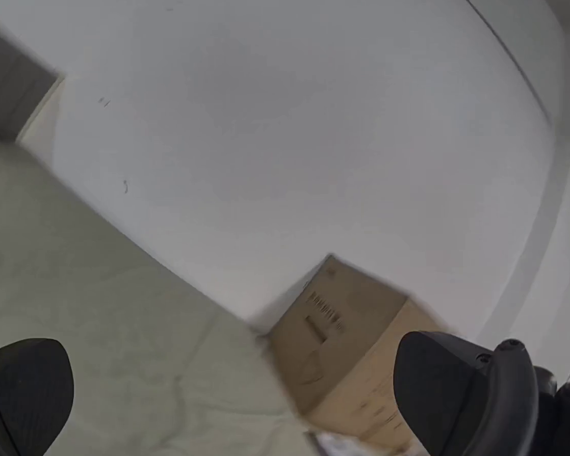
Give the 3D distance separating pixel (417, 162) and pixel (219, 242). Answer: Approximately 108 centimetres.
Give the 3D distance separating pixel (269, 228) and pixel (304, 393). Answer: Approximately 69 centimetres.
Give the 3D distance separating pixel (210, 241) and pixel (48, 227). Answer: Approximately 68 centimetres.
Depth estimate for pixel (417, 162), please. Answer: Approximately 142 centimetres.
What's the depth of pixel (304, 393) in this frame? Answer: Approximately 85 centimetres.
